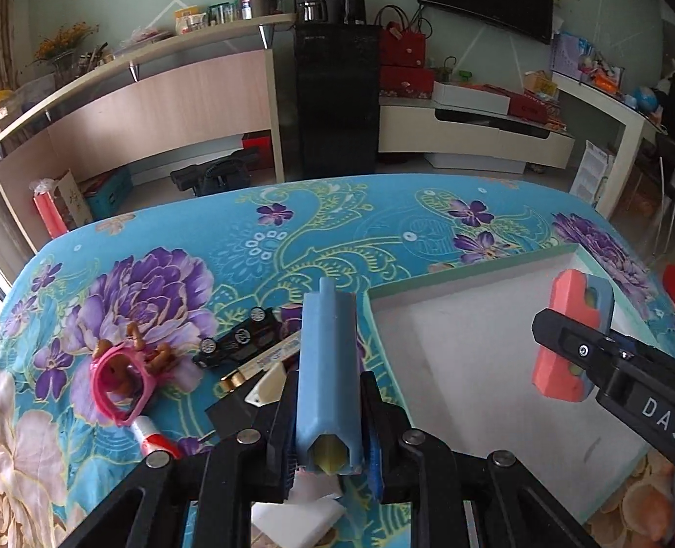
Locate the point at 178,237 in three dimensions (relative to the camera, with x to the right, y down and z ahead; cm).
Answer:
(-19.3, -4.8, 32.9)

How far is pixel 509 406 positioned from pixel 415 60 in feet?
4.967

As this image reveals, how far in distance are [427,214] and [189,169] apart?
1.149 metres

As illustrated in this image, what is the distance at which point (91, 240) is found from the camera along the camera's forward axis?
33.9cm

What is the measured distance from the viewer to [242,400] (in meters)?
0.171

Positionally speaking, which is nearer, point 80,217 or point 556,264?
point 556,264

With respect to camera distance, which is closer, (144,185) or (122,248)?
(122,248)

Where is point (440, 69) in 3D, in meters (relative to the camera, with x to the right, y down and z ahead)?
(0.563, -1.127, 1.293)

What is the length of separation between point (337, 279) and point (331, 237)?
0.059 m

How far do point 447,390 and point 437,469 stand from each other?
0.502ft

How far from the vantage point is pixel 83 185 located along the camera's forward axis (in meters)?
1.091

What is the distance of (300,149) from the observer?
1222mm

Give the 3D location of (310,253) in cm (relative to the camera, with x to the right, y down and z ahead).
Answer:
(-2.7, -2.1, 30.3)

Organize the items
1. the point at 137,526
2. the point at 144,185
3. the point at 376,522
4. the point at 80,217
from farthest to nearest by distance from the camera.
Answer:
the point at 144,185 → the point at 80,217 → the point at 376,522 → the point at 137,526

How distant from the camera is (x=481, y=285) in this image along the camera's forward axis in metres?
0.271

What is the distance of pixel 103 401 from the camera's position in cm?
15.9

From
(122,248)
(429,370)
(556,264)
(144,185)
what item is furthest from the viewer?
(144,185)

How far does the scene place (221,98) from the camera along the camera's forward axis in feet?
3.590

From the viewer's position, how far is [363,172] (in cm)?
130.5

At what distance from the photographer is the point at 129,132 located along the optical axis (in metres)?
1.062

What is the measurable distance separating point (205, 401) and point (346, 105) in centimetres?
119.3

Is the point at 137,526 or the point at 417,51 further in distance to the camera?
the point at 417,51

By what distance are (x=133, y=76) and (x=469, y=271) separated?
4.932 feet
